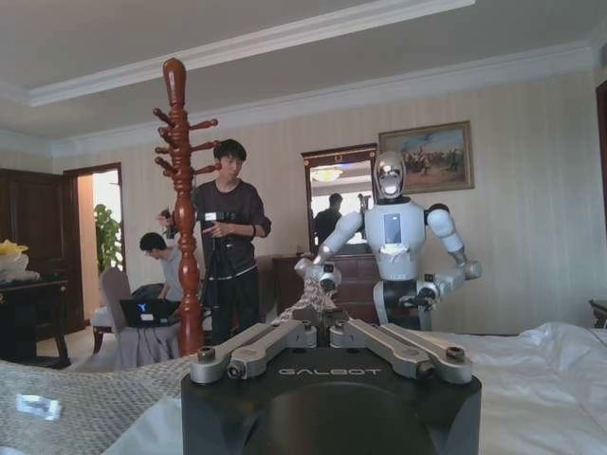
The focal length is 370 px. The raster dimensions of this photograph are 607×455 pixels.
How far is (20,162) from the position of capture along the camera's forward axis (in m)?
4.425

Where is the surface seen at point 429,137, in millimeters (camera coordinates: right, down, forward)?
(1199, -854, 3414)

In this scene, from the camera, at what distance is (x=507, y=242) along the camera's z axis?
3.224 meters

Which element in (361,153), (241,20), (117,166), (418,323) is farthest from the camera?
(117,166)

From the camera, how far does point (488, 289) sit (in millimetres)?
3273

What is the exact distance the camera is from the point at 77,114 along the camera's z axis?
392.2 centimetres

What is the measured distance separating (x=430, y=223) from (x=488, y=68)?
2341 millimetres

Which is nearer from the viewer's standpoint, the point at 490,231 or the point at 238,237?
the point at 238,237

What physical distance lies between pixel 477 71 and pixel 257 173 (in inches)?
90.71

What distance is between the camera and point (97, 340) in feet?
12.310

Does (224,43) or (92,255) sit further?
(92,255)

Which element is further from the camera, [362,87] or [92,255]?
[92,255]

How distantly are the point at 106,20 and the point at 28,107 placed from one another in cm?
177.5

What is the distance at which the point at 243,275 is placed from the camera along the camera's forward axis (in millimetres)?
2394

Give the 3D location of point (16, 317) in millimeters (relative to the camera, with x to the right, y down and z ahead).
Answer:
(-2434, 748, 3168)

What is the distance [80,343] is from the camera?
13.524 feet

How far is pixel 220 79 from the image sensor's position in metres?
3.324

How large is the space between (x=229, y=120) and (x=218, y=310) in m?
2.457

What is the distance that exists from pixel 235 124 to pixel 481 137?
8.090ft

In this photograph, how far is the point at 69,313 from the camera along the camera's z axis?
15.442 feet

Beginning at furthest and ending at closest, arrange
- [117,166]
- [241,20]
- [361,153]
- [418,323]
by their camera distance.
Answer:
1. [117,166]
2. [361,153]
3. [241,20]
4. [418,323]

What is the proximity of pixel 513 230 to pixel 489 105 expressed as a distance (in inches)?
44.39

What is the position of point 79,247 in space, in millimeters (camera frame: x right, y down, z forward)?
(-2897, 231, 4857)
